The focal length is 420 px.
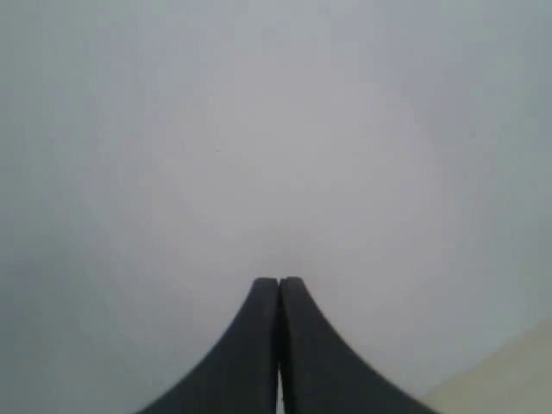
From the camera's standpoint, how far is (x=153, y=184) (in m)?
0.546

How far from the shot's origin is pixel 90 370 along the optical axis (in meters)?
0.598

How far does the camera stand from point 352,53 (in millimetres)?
529

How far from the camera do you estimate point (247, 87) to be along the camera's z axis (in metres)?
0.533

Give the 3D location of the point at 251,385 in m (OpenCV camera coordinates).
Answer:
(-0.004, 0.031, 0.068)

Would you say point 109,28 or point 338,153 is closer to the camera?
point 109,28

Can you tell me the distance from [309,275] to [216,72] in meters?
0.307

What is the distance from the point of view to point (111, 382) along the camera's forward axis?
603mm

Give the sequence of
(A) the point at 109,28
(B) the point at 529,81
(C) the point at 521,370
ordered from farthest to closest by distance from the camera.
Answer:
(C) the point at 521,370, (B) the point at 529,81, (A) the point at 109,28

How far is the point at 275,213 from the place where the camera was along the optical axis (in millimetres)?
565

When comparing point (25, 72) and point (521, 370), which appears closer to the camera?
point (25, 72)

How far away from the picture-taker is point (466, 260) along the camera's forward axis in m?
0.608

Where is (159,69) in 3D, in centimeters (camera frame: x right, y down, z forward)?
(-13.8, -14.3, 51.1)

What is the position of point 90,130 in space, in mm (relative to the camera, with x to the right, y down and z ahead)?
(-225, -72, 523)

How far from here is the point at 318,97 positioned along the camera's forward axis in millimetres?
542

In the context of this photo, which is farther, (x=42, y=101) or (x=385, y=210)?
(x=385, y=210)

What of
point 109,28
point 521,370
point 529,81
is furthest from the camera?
point 521,370

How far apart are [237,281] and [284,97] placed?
252 millimetres

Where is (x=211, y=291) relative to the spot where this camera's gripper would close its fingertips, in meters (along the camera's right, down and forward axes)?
(-0.086, 0.104, 0.455)

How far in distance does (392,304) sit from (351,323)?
68mm

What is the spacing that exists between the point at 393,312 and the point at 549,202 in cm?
26.3

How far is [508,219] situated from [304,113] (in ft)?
1.048

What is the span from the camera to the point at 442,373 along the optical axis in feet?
2.158

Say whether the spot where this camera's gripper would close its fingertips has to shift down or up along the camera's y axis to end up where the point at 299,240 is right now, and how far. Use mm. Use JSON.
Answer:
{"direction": "down", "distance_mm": 38}

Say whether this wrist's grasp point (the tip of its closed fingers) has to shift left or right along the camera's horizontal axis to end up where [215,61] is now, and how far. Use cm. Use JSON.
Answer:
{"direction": "left", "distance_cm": 7.4}

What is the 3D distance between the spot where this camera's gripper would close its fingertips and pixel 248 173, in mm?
440
